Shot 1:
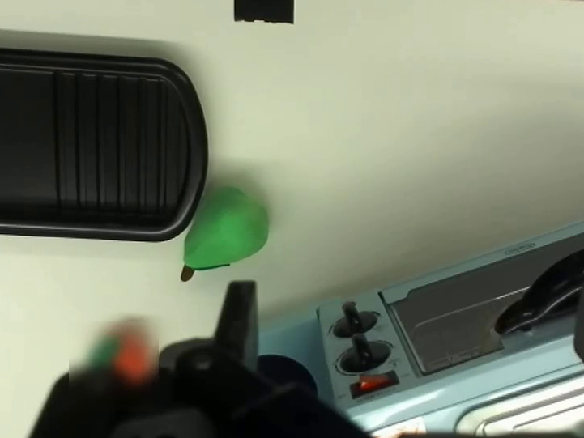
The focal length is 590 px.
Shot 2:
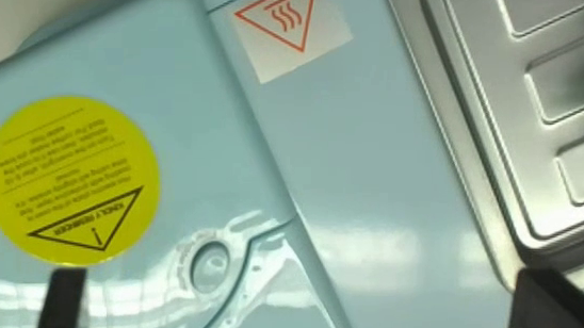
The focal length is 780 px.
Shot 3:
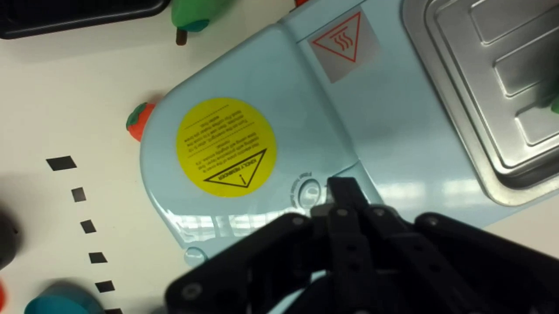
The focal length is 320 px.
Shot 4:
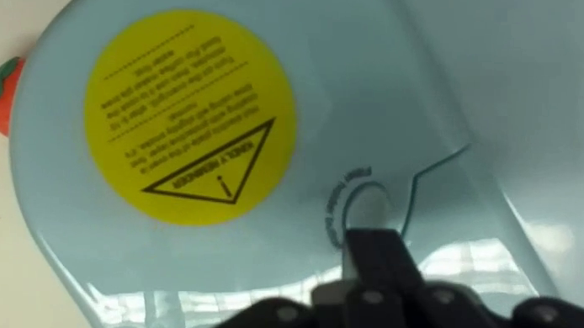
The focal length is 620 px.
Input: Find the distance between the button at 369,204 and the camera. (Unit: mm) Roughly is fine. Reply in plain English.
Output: It's roughly 185 mm from the lens.
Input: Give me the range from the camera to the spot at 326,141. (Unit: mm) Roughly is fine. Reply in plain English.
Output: That's 182 mm.
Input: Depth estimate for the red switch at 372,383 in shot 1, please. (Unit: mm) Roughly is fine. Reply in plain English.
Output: I'd say 378 mm.
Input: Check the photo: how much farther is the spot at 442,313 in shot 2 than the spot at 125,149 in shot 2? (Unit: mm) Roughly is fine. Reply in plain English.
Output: Approximately 42 mm.
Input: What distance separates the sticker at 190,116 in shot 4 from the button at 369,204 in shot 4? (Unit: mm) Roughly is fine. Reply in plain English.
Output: Around 59 mm.
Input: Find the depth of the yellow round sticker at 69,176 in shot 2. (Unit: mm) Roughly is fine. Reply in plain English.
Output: Approximately 273 mm.
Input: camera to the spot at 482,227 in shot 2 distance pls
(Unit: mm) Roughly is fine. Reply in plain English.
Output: About 306 mm from the camera.
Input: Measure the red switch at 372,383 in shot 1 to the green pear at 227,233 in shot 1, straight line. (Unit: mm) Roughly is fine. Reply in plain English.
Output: The distance is about 179 mm.
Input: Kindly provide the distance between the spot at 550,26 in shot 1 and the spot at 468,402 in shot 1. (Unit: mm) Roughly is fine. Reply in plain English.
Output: It's about 334 mm.
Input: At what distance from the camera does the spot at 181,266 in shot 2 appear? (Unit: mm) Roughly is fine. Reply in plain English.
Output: The spot at 181,266 in shot 2 sits about 288 mm away.
